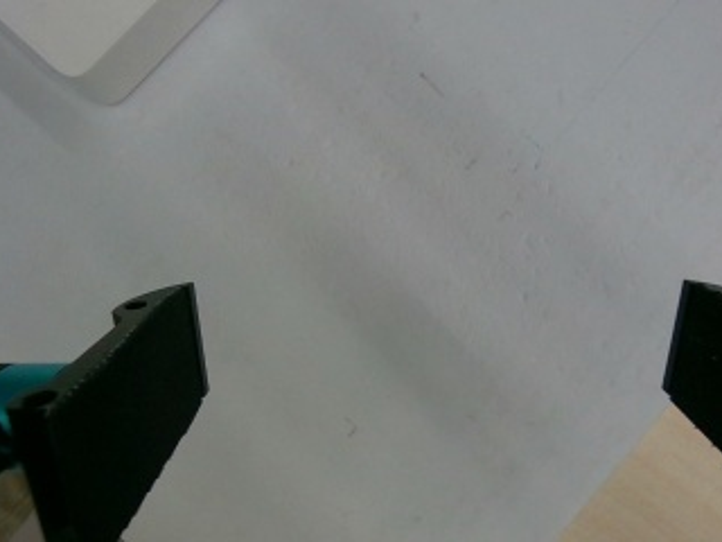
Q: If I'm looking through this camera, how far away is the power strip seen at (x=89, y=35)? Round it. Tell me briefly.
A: Close to 19 centimetres.
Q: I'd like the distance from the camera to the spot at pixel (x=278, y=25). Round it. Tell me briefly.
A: 22 centimetres.
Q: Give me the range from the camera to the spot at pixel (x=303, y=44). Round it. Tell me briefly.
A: 22 centimetres or so.
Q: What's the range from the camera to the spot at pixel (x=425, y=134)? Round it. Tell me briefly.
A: I'd estimate 22 centimetres.
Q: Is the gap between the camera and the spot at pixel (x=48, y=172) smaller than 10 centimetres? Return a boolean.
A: False
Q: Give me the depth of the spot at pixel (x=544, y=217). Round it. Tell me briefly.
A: It's 22 centimetres away.
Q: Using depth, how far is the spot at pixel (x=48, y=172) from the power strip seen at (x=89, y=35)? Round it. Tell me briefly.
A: Just about 6 centimetres.
